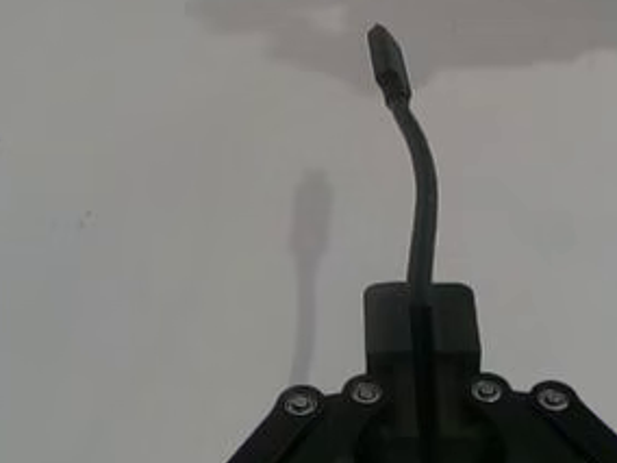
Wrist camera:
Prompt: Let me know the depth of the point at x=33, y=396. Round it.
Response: 13 inches or so.

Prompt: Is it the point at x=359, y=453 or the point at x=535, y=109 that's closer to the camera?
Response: I'd say the point at x=359, y=453.

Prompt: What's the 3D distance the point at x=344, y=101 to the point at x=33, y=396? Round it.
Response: Looks like 7 inches.

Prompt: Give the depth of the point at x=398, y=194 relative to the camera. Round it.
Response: Close to 14 inches.

